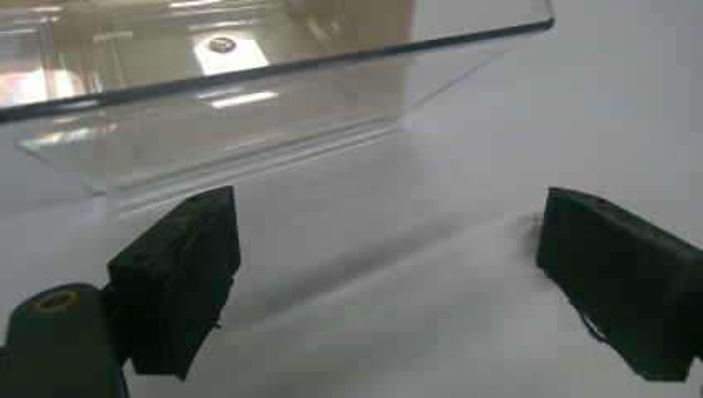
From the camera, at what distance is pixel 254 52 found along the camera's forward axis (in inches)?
7.36

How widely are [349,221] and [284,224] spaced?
0.025m

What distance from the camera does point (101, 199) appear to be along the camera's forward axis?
13.0 cm

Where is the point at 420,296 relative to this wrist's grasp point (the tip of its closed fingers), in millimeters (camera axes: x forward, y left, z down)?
(14, -15, 27)

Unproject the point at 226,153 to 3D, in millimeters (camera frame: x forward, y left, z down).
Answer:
(148, 52, -19)

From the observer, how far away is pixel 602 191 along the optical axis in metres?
0.172

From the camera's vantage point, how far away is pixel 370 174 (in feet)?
0.510

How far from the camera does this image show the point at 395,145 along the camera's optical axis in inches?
6.62

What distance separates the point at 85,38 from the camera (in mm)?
174

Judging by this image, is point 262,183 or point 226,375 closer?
point 226,375

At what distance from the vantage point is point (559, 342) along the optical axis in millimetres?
125

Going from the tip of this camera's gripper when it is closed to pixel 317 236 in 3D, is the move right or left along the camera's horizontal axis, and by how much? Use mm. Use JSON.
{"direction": "left", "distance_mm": 22}

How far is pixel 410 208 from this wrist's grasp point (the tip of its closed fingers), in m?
0.038

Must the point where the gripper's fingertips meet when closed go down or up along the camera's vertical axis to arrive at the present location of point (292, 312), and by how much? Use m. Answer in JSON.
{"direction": "down", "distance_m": 0.030}

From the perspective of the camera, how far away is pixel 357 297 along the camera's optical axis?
0.123 metres

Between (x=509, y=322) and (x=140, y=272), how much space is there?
11.7 cm

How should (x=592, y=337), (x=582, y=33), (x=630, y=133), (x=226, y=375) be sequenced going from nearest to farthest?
(x=226, y=375) → (x=592, y=337) → (x=630, y=133) → (x=582, y=33)

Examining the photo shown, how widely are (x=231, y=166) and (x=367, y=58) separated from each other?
0.300 feet

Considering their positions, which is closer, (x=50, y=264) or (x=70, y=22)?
(x=50, y=264)

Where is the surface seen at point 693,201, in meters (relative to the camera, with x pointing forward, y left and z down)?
(0.179, -0.171, 0.001)

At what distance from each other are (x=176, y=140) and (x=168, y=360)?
10.7 cm

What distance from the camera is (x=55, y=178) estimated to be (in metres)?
0.132

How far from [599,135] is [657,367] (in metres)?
0.169

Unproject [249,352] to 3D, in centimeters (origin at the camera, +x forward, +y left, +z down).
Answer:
(10.9, 3.1, 4.6)

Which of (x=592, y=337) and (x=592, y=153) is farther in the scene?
(x=592, y=153)

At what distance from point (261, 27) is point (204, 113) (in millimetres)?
73

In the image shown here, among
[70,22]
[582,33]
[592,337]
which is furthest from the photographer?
[582,33]
